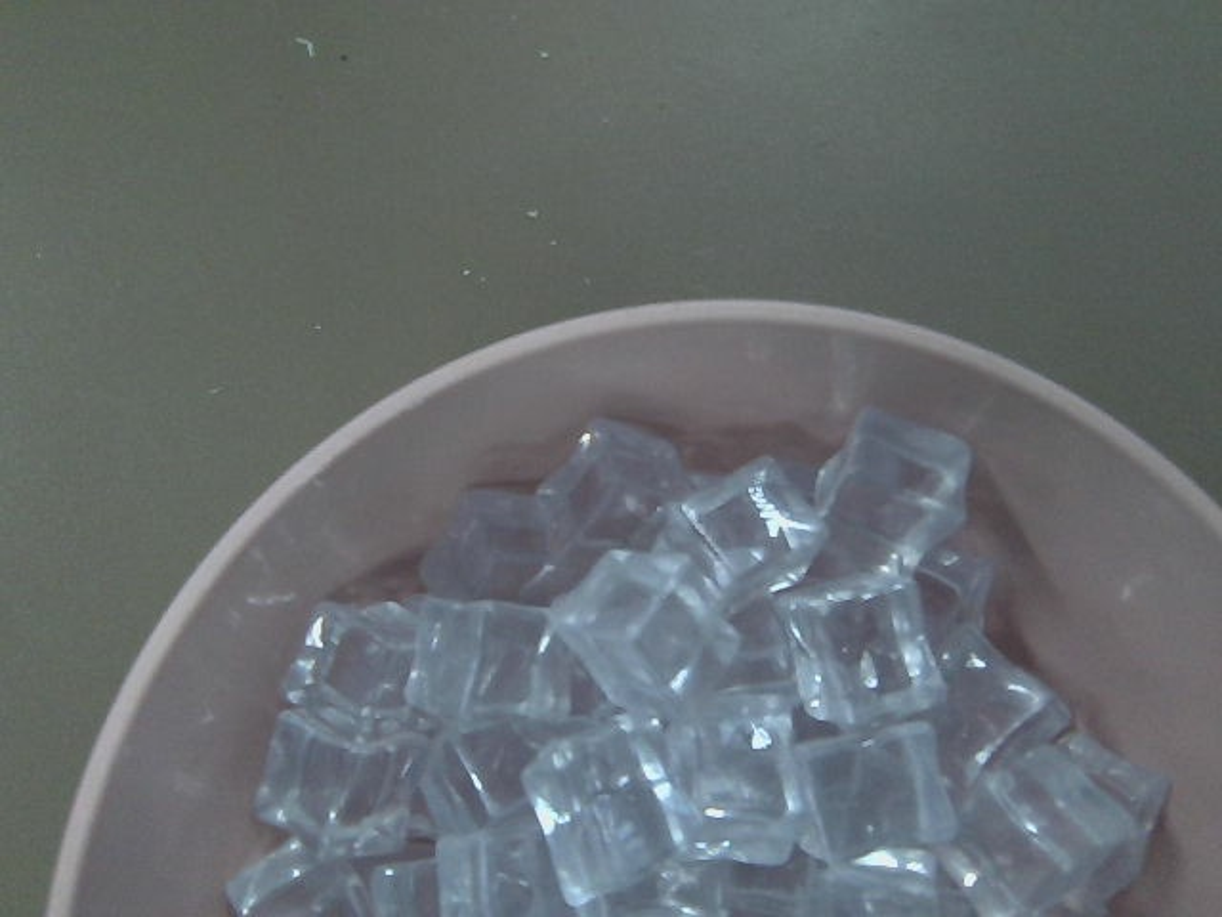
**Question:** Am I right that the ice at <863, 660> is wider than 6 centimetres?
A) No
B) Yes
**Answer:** A) No

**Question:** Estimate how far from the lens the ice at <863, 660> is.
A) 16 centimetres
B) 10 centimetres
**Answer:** A) 16 centimetres

